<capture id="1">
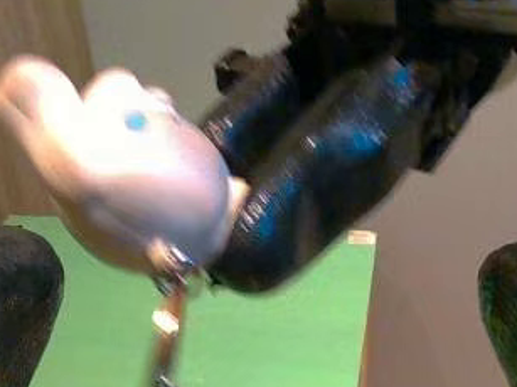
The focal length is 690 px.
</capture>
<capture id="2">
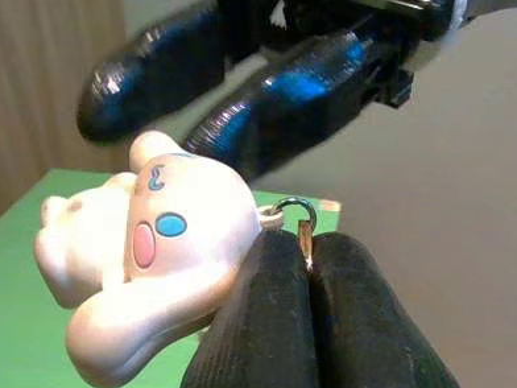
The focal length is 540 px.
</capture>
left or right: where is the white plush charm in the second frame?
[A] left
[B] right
[A] left
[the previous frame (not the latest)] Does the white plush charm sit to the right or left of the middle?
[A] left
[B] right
[A] left
